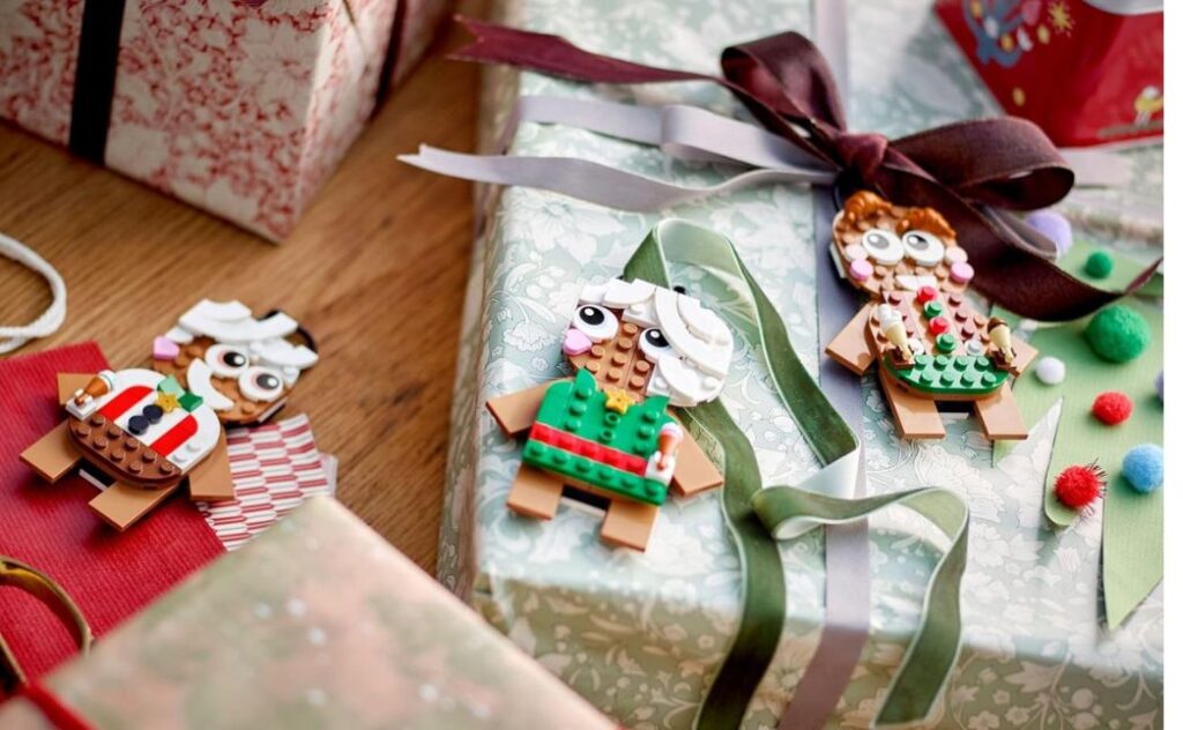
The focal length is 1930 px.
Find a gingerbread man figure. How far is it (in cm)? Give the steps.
Location: (620, 409)
Endpoints: (547, 519), (679, 293)
Span in the image = sqrt((679 - 547)^2 + (519 - 293)^2) = 262 px
True span ≈ 8.3 cm
Distance = focal length * true span / span in the image = 1930 * 8.3 / 262 = 61.1 cm
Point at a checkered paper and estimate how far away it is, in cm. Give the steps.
Location: (268, 478)
Endpoints: (215, 534), (311, 427)
Span in the image = sqrt((311 - 215)^2 + (534 - 427)^2) = 144 px
True span ≈ 5.0 cm
Distance = focal length * true span / span in the image = 1930 * 5.0 / 144 = 67.0 cm
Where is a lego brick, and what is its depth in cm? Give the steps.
Location: (128, 503)
Endpoints: (95, 512), (176, 490)
Span in the image = sqrt((176 - 95)^2 + (512 - 490)^2) = 84 px
True span ≈ 2.7 cm
Distance = focal length * true span / span in the image = 1930 * 2.7 / 84 = 62.0 cm
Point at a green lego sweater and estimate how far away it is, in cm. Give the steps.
Location: (597, 439)
Endpoints: (538, 415), (668, 486)
Span in the image = sqrt((668 - 538)^2 + (486 - 415)^2) = 148 px
True span ≈ 4.6 cm
Distance = focal length * true span / span in the image = 1930 * 4.6 / 148 = 60.0 cm
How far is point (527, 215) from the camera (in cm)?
68.0
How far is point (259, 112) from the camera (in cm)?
70.8
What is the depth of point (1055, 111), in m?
0.758
